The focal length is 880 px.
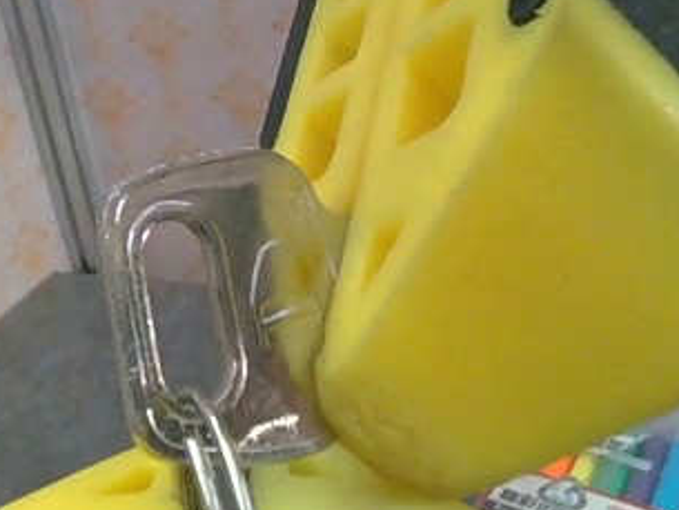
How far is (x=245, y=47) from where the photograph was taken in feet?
2.400

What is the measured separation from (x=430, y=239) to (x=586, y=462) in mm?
491

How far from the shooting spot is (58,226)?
33.79 inches

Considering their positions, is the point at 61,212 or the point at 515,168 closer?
the point at 515,168

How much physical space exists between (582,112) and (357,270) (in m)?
0.022

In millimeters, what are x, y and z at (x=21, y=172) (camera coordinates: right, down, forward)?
(-303, -77, 802)

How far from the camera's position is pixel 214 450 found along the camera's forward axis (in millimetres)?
68

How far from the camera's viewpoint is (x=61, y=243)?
2.844 ft

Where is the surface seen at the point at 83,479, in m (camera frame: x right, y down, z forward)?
(-0.023, 0.020, 0.080)

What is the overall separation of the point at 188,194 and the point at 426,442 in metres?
0.027

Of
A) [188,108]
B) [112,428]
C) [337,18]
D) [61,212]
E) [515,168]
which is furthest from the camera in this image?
[61,212]

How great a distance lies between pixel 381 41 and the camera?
0.086m

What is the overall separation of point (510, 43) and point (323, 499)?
0.041 meters

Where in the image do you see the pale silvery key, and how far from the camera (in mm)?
(205, 317), 70 mm

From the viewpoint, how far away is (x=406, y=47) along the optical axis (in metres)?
0.081

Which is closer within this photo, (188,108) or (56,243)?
(188,108)

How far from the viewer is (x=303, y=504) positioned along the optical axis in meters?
0.077

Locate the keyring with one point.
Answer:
(239,506)

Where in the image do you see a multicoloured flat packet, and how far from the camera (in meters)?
(617, 497), 0.503 meters

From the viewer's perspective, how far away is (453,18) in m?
0.075
